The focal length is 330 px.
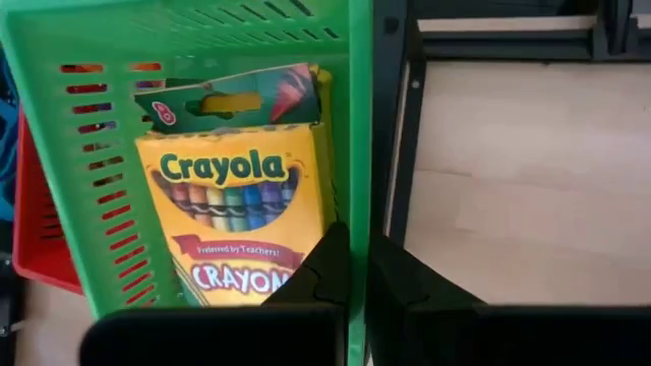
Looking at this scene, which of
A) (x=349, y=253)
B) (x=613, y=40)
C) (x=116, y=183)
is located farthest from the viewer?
(x=613, y=40)

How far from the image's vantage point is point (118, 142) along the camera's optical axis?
147 mm

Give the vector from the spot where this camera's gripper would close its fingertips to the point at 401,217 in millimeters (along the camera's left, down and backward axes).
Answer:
(-63, 15, -206)

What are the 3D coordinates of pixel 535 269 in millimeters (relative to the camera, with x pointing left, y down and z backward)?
(-182, 76, -282)

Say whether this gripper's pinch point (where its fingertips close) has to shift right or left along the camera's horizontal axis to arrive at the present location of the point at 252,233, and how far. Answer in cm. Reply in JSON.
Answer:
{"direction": "left", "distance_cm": 3.9}

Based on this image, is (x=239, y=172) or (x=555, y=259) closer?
(x=239, y=172)

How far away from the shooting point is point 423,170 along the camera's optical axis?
308mm

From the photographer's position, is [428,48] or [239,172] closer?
[239,172]

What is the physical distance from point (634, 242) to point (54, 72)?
38.5 centimetres

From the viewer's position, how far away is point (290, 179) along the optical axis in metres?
0.12

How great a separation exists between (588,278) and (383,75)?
25.4 centimetres

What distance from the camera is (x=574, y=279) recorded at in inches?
10.74

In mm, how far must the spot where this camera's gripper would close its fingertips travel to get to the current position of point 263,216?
41

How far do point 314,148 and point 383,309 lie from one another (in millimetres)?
64

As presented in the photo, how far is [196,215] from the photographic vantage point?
0.14 meters

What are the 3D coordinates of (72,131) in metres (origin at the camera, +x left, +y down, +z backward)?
(0.102, -0.020, -0.132)

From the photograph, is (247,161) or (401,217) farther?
(401,217)

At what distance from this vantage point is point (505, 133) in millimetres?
284

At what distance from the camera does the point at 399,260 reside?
0.250 ft

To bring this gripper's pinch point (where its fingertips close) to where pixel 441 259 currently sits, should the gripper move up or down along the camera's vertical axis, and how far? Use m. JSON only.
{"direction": "down", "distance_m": 0.054}

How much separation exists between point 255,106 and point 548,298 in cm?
29.4

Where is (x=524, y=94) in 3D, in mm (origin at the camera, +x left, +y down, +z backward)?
(-170, -75, -278)

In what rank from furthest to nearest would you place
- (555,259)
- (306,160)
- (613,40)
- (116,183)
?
1. (555,259)
2. (613,40)
3. (116,183)
4. (306,160)

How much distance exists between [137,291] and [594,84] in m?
0.35

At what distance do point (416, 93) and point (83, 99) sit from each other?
0.26 m

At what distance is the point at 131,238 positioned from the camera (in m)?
0.15

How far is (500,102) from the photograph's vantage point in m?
0.28
